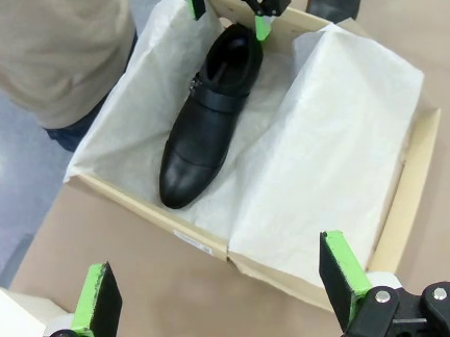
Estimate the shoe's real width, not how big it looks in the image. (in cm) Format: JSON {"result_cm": 7.5}
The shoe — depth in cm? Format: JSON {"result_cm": 48.7}
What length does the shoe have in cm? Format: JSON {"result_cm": 26.8}
